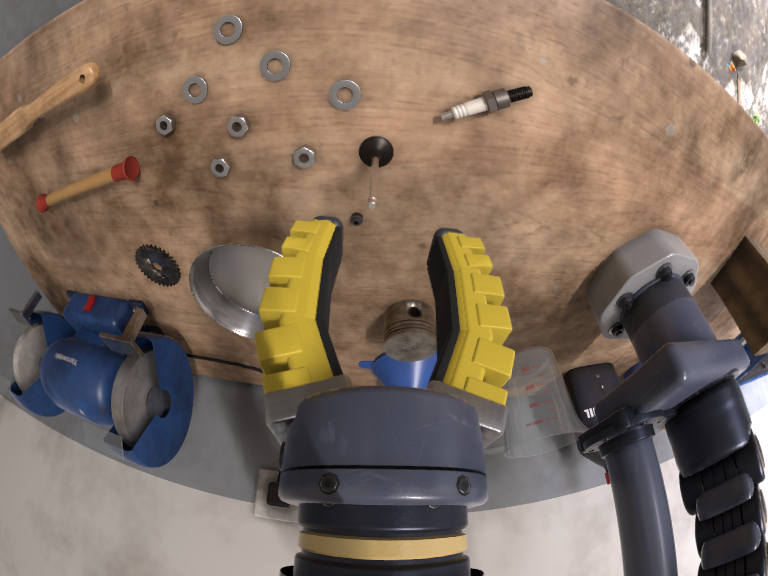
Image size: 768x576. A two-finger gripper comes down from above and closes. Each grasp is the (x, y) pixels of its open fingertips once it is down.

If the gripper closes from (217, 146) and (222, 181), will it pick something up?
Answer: Yes

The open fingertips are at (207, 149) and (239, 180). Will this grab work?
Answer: Yes

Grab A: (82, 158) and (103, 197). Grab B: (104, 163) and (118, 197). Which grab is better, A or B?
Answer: A

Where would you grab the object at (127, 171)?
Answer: [[75, 170], [88, 196]]

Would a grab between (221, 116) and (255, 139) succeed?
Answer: Yes

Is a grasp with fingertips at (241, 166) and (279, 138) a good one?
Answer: No

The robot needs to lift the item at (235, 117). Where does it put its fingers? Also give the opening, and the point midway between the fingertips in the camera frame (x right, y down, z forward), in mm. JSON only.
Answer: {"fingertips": [[226, 106], [255, 142]], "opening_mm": 40, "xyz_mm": [-114, -131, 212]}

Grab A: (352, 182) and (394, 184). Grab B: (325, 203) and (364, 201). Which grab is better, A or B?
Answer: A

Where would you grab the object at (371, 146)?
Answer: [[353, 180], [393, 183]]

